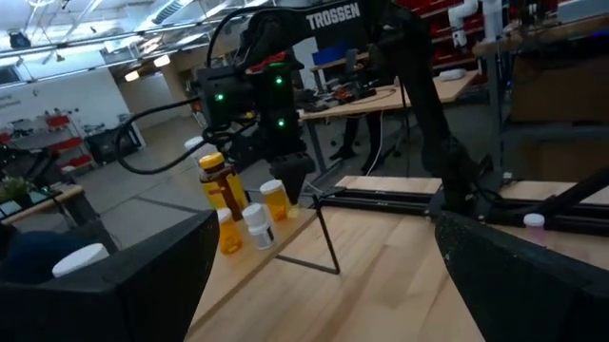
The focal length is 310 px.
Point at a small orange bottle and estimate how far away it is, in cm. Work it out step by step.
Pixel: (231, 242)
Edge pixels: (228, 209), (231, 252)
Apparent size = √((231 − 228)² + (252 − 209)²) = 43 px
Real size ≈ 7.5 cm
Distance = focal length × real size / apparent size = 310 × 7.5 / 43 = 54.1 cm
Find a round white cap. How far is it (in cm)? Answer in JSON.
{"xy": [91, 253], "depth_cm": 35.4}
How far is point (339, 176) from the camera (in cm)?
312.9
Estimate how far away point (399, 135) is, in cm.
349.1
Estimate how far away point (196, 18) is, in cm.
528.0
